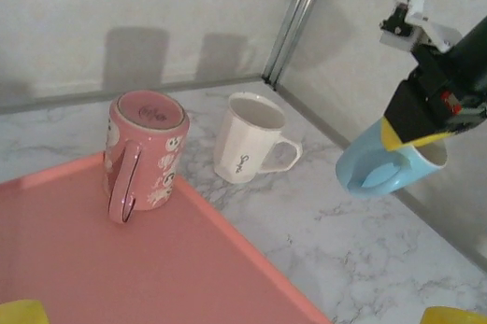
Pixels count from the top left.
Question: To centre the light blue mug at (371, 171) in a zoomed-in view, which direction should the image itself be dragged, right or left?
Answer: left

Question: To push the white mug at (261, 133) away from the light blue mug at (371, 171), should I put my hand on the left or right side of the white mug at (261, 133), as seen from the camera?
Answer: right

